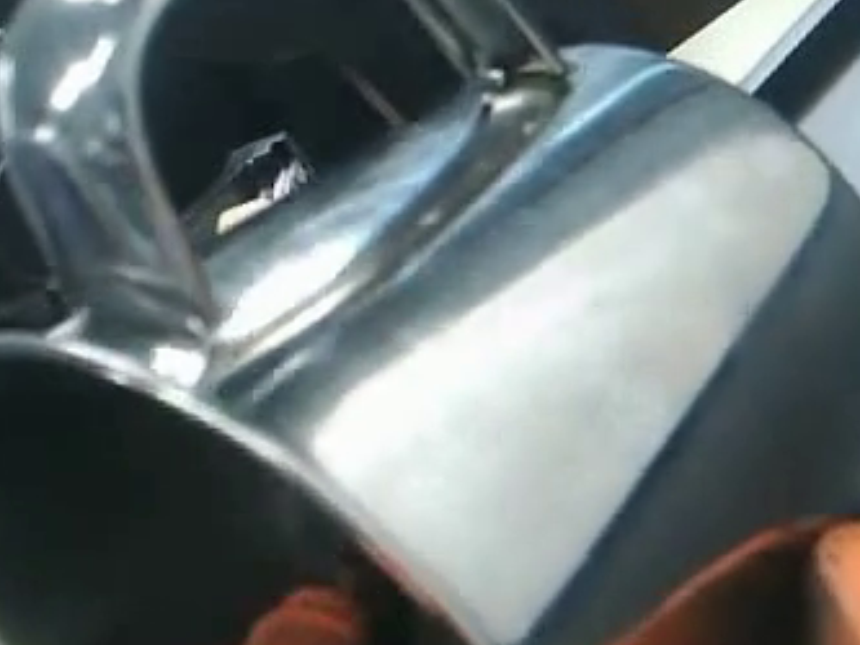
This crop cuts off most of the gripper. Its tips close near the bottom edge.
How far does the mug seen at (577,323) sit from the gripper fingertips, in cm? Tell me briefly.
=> Around 3 centimetres to the mug seen at (577,323).
